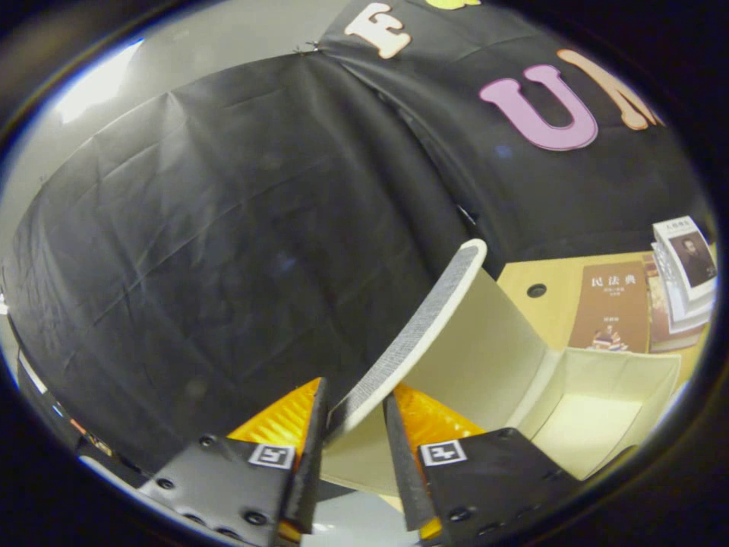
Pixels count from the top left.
**Question:** Which one is closer to the lens, the point at (301, 200) or the worktop at pixel (550, 308), in this image? Format: JSON
**Answer:** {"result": "worktop at pixel (550, 308)"}

**Question:** How far does the point at (288, 359) sit from the worktop at pixel (550, 308) (centimetres)? Format: JSON
**Answer:** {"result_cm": 68.6}

**Question:** How far back from the lens is the point at (178, 271) (centimetres)? Format: JSON
**Answer:** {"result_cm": 50.9}

**Question:** Out of the point at (525, 136) and the point at (463, 431), which is closer in? Format: JSON
**Answer:** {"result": "point at (463, 431)"}

**Question:** I want to know how far the point at (288, 359) is from the camera. (Unit: centimetres) Format: JSON
**Answer:** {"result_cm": 58.9}

**Question:** Need depth of the point at (307, 406) from the camera. (Unit: centimetres) Format: JSON
**Answer:** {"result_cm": 10.6}

**Question:** Give me the range from the camera to the point at (172, 333). (Unit: centimetres) Format: JSON
**Answer:** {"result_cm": 48.2}

**Question:** distance the point at (525, 136) and the point at (301, 200)
(Unit: centimetres) Format: JSON
**Answer:** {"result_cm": 76.4}

